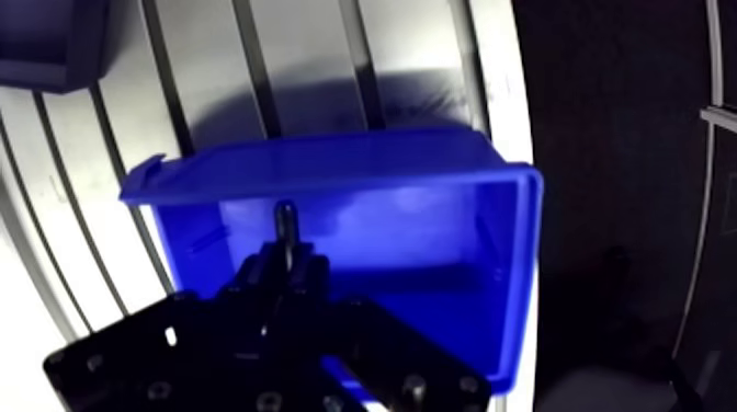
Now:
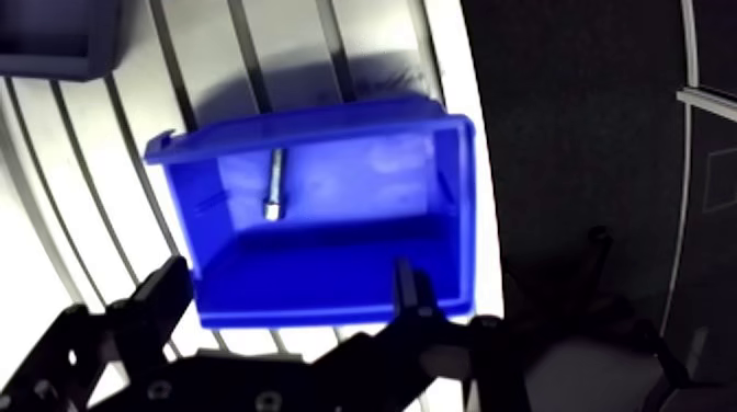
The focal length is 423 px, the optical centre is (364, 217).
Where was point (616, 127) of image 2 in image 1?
[639, 145]
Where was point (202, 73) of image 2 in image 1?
[200, 88]
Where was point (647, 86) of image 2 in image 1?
[671, 103]
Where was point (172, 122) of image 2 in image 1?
[165, 141]
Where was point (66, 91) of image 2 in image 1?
[48, 102]
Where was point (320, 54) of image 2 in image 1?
[343, 68]
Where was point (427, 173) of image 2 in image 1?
[467, 220]
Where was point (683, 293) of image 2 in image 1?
[698, 315]
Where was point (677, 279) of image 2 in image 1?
[692, 302]
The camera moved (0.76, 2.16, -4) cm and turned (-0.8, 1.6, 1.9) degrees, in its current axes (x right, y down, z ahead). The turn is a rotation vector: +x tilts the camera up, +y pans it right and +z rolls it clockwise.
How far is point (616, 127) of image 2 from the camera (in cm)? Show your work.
Match in image 1: (639, 145)
Lens distortion: too large to triangulate
Depth by eye ≈ 114.2 cm
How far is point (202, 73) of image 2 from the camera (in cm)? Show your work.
Match in image 1: (200, 88)
Lens distortion: too large to triangulate
Depth by eye ≈ 23.0 cm
